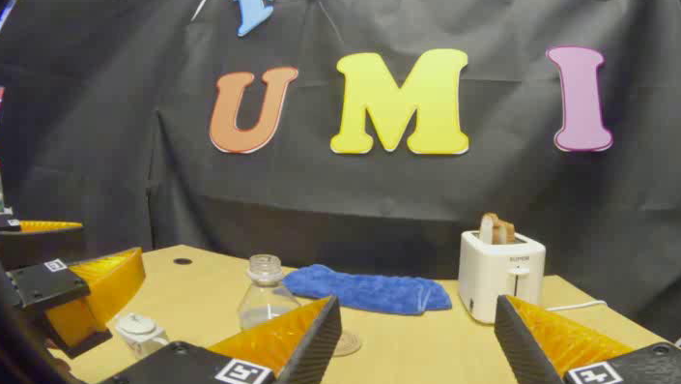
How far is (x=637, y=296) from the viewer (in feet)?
1.545

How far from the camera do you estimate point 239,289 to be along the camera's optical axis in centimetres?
67.1

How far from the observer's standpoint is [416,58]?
76.0cm

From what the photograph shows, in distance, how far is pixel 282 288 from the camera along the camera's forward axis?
0.832 feet

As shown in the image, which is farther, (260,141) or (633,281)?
(260,141)

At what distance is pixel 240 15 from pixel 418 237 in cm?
122.3

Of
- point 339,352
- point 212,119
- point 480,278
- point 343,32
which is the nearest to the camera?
point 339,352

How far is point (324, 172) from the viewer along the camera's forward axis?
2.741ft

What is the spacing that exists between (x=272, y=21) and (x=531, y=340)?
1264mm

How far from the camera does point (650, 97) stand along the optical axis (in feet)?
1.430

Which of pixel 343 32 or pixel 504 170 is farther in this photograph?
pixel 343 32

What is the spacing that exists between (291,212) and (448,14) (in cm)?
80.2

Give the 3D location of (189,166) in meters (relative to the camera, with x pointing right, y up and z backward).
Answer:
(-0.566, 0.087, -1.051)

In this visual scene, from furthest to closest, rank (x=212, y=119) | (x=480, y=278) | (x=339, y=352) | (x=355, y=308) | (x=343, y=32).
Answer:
1. (x=212, y=119)
2. (x=343, y=32)
3. (x=355, y=308)
4. (x=480, y=278)
5. (x=339, y=352)

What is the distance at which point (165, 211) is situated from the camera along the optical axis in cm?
112.9

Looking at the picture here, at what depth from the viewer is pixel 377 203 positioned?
0.770 metres

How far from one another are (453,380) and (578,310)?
1.111ft

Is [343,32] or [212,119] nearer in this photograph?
[343,32]

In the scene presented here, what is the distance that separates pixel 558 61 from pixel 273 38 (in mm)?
941

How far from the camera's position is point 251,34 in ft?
3.427

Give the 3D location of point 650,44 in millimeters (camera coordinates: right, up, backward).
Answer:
(801, 450, -416)

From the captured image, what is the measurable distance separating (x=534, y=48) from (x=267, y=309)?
33.46 inches

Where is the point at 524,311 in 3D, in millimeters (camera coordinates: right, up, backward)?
(78, -65, -113)
